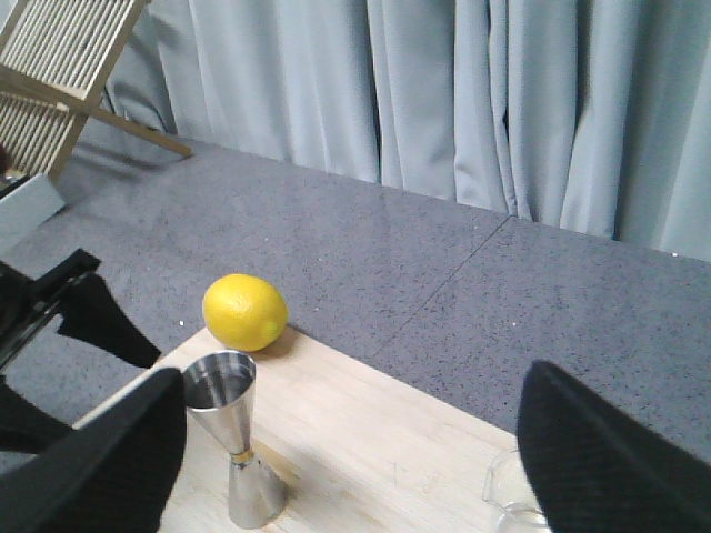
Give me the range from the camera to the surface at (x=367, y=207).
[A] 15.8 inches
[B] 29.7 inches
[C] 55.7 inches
B

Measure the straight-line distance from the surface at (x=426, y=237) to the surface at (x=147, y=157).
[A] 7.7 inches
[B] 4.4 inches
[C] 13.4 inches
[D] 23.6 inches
D

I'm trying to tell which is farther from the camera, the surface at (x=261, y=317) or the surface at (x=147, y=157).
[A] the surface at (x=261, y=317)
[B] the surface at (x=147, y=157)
B

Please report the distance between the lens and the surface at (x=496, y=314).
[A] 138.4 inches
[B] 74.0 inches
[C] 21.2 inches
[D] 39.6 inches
C

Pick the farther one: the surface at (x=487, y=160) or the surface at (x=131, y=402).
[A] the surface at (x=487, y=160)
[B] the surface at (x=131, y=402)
A

